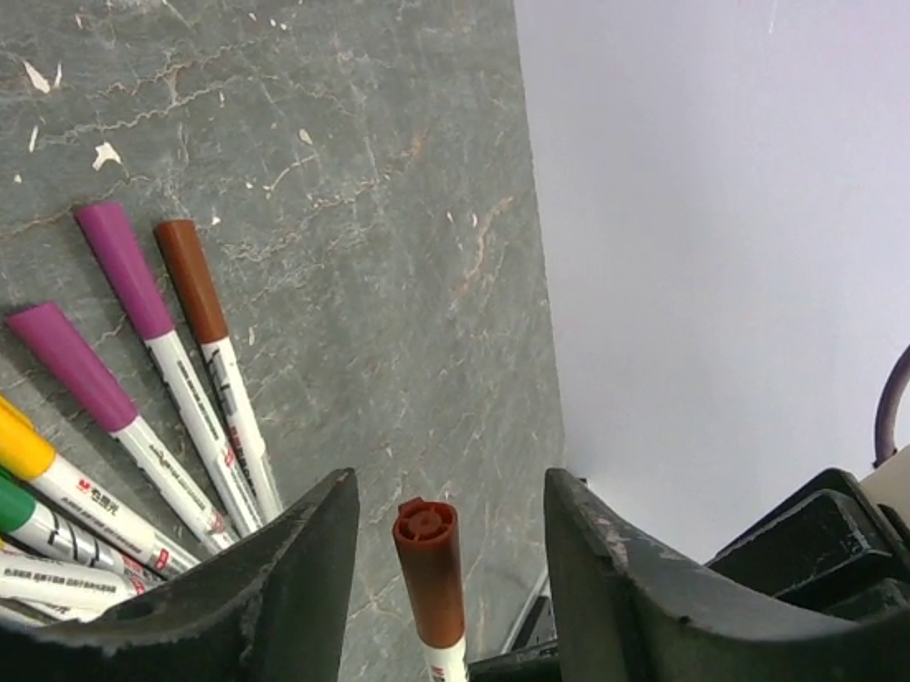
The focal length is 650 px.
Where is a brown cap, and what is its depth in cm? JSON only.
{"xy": [177, 235], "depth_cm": 20.7}
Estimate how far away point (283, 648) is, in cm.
8.3
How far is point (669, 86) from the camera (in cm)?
60.0
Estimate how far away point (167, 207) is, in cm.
21.6
